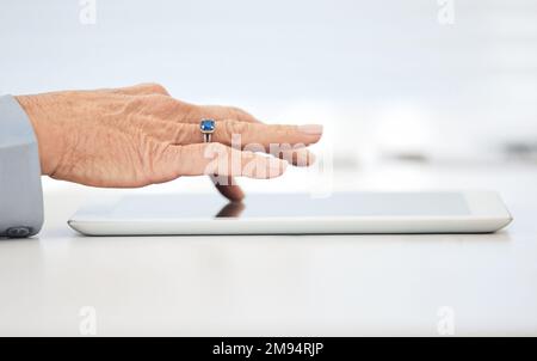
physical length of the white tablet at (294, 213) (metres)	0.238
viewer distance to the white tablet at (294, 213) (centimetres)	71.3
